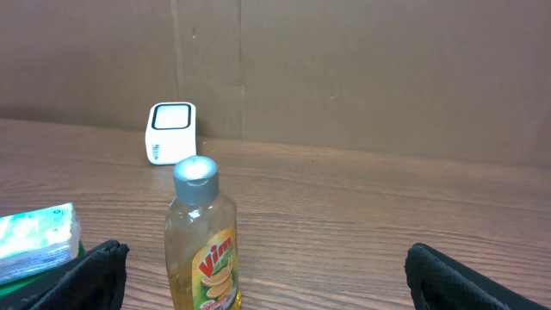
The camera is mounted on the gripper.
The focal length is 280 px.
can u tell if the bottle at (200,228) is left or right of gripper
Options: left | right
left

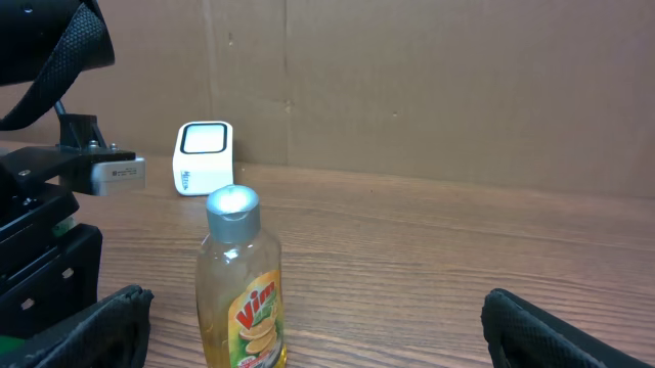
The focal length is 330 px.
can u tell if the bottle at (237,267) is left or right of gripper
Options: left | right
left

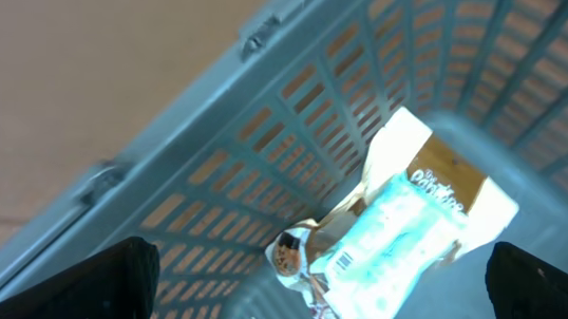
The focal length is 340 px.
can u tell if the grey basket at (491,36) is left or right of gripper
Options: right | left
right

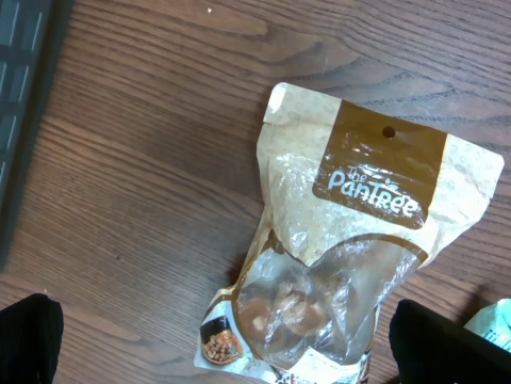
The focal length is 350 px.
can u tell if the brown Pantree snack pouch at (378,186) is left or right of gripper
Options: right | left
right

